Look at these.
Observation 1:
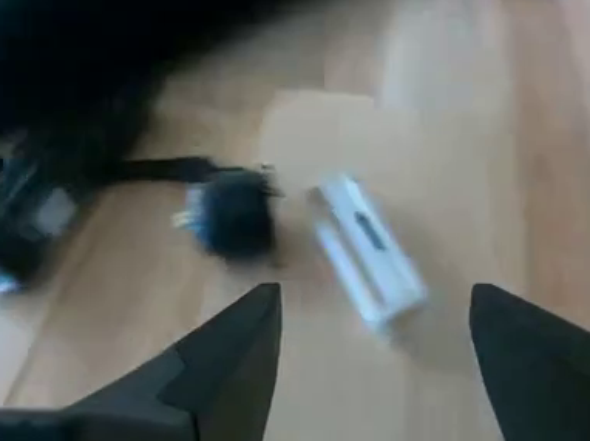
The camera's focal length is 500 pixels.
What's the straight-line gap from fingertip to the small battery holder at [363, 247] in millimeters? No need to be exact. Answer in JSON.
{"estimate_mm": 67}
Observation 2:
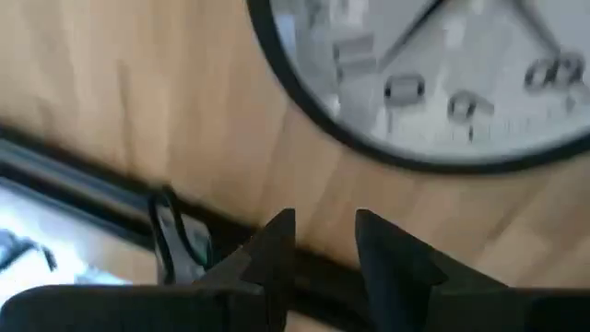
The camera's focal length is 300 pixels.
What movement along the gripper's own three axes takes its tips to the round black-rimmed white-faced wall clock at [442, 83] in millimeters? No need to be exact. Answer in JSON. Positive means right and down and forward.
{"right_mm": 75, "down_mm": -43, "forward_mm": 85}
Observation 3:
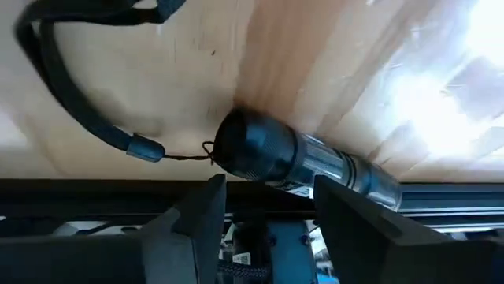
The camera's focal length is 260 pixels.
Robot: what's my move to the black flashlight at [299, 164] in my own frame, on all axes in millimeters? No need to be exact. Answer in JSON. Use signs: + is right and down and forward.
{"right_mm": 9, "down_mm": -11, "forward_mm": -2}
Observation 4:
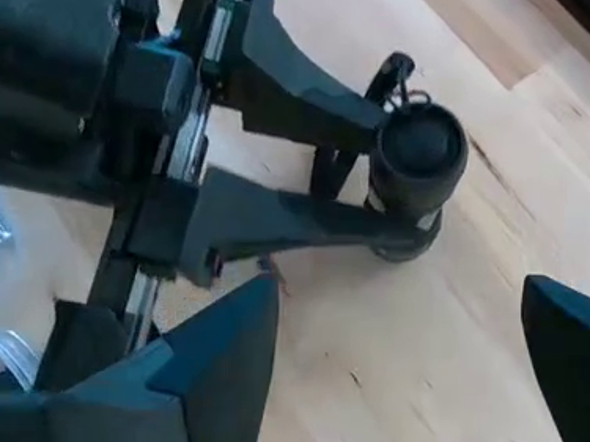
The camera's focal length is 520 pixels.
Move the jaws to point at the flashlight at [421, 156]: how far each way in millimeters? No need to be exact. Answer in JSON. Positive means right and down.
{"right_mm": 5, "down_mm": -21}
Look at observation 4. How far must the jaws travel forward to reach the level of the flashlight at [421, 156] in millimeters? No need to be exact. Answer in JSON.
{"estimate_mm": 41}
